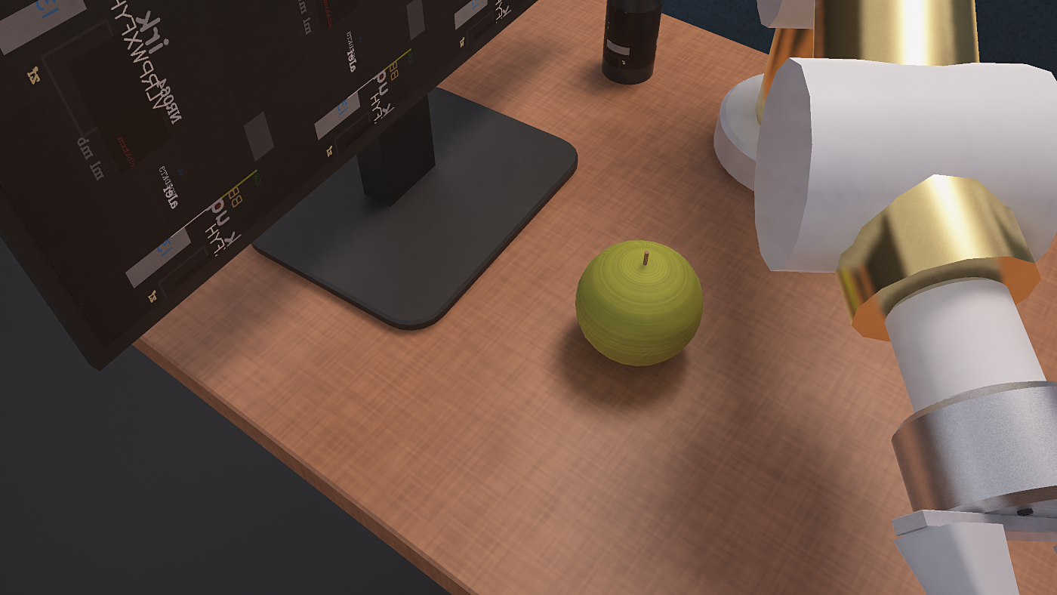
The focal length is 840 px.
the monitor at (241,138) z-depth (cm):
44.9
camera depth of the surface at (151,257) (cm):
43.1
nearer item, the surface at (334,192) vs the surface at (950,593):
surface at (950,593)
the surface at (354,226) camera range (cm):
61.0
